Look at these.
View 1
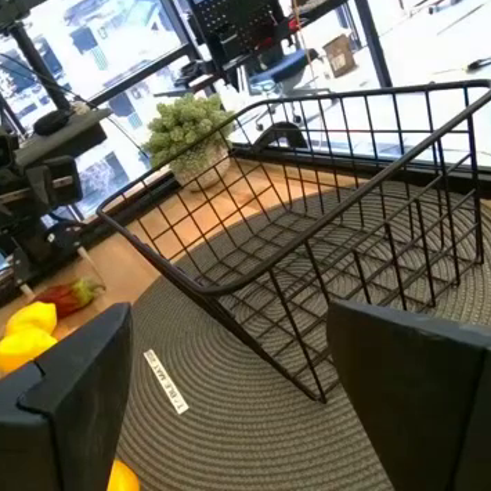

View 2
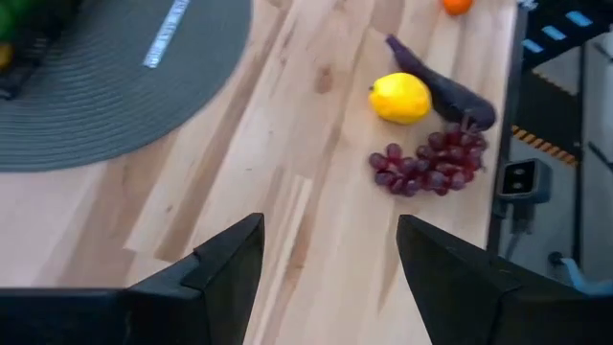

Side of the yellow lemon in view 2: right.
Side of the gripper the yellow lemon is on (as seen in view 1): left
